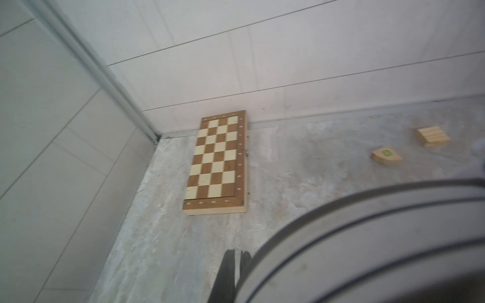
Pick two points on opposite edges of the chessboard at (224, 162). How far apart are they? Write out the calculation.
True size ≈ 12.1 cm
Edge pixels: (191, 162), (245, 162)
Size in pixels = 245 − 191 = 54 px
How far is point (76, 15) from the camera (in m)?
0.32
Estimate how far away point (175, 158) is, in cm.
44.4
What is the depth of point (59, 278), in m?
0.32
